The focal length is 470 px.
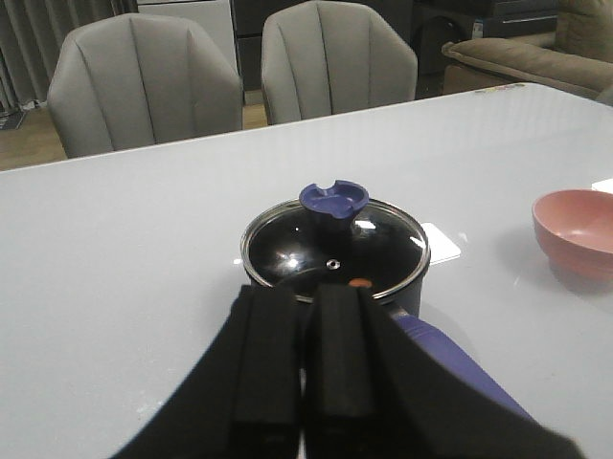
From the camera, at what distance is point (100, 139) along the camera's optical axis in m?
1.22

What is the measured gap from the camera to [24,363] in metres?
0.43

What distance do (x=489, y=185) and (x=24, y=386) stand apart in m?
0.62

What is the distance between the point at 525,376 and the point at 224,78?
105.8 cm

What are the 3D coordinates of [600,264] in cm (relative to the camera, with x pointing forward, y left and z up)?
(45.3, -28.0, -5.4)

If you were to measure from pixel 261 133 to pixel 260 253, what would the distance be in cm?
53.9

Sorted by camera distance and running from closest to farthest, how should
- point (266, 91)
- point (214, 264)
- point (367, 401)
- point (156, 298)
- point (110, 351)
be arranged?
1. point (367, 401)
2. point (110, 351)
3. point (156, 298)
4. point (214, 264)
5. point (266, 91)

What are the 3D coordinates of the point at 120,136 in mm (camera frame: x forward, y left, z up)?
(1271, 504, 194)

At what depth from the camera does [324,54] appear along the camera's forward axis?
55.37 inches

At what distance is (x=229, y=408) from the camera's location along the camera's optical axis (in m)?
0.07

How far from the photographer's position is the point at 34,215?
67.4 cm

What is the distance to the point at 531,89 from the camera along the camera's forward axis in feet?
3.59

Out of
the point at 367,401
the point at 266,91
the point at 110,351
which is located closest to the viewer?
the point at 367,401

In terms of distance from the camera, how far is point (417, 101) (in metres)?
1.05

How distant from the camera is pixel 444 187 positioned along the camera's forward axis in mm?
697

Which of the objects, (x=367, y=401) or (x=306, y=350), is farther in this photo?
(x=306, y=350)

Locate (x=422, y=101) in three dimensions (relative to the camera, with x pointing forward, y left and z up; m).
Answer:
(1.051, -0.257, 0.238)

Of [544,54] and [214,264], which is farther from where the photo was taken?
[544,54]

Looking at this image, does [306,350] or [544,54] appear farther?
[544,54]

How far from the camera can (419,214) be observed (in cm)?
63.5

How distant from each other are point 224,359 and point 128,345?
41.2 cm

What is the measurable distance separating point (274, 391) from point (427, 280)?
46.0 cm

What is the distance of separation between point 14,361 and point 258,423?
46.3 cm
